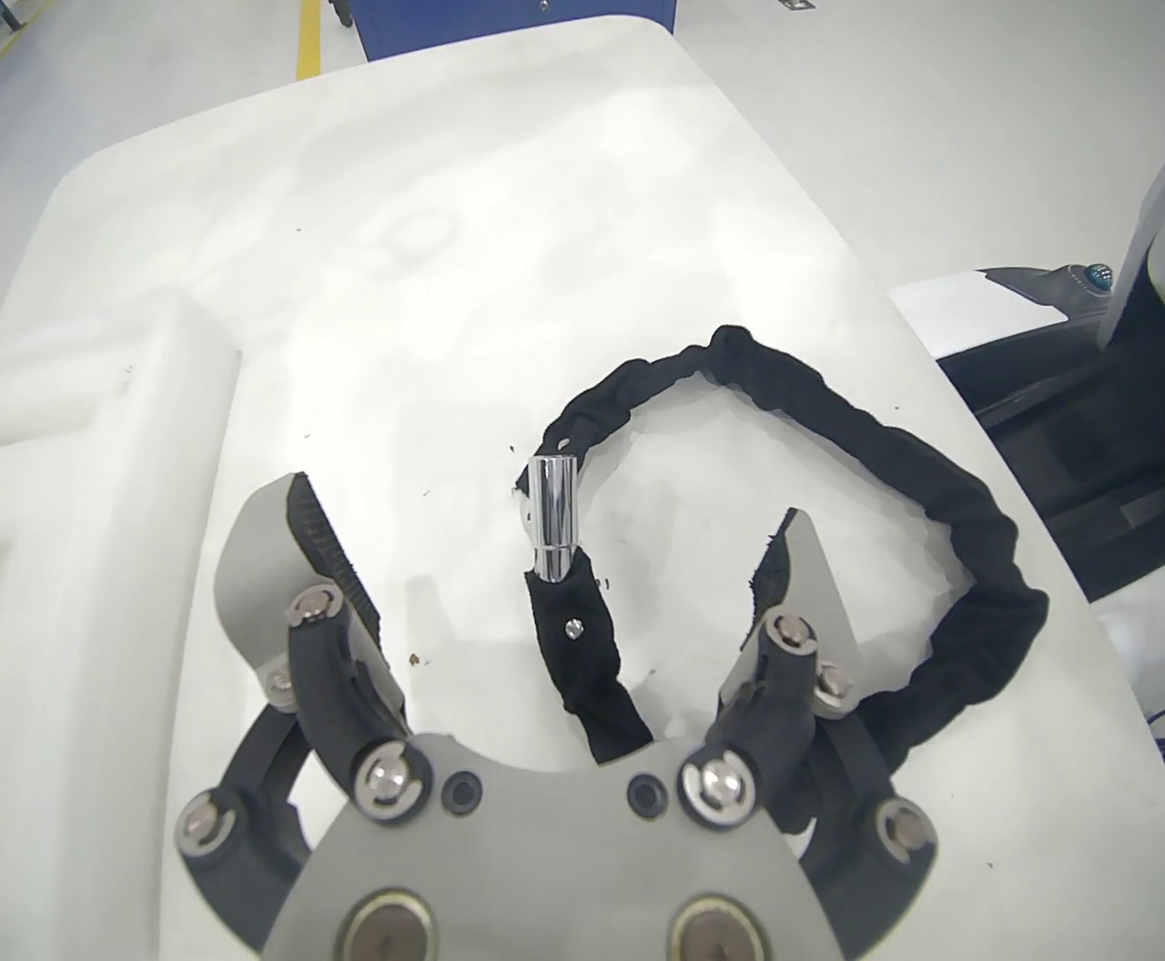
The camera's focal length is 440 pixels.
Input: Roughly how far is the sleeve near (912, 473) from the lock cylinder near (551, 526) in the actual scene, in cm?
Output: 15.4 centimetres.
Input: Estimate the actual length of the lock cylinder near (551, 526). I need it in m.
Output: 0.048 metres.
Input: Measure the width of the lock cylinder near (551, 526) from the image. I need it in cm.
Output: 1.8 centimetres.
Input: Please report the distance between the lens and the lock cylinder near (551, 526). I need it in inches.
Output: 6.4 inches.
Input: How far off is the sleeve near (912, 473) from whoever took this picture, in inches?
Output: 7.0 inches.
